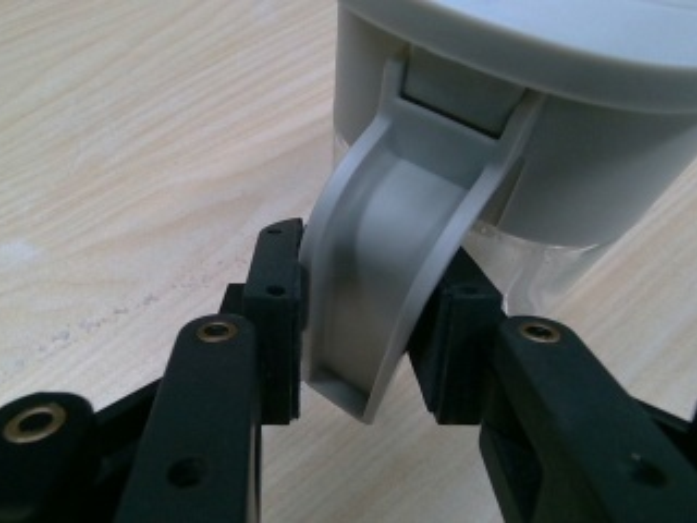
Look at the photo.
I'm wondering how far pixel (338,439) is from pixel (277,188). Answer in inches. 3.9 inches.
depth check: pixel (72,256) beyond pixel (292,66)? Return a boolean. False
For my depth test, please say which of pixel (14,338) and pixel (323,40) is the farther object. Pixel (323,40).
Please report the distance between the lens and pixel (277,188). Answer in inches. 7.4 inches.
